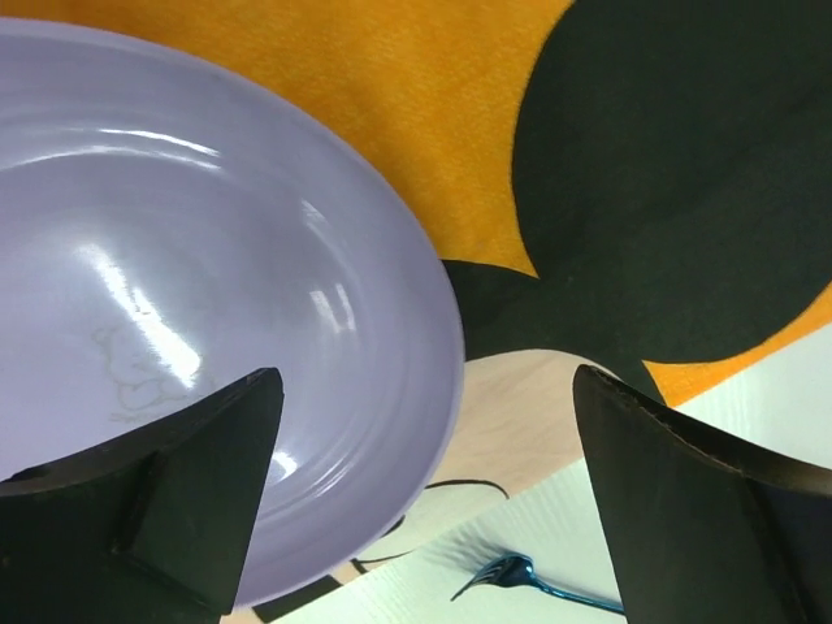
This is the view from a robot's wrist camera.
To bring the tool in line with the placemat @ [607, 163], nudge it right.
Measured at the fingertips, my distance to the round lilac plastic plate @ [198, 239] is 8 centimeters.
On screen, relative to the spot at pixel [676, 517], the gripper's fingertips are higher.
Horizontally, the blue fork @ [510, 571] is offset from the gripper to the right.
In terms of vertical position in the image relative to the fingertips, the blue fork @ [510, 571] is further down.
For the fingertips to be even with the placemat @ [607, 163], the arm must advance 6 centimeters.
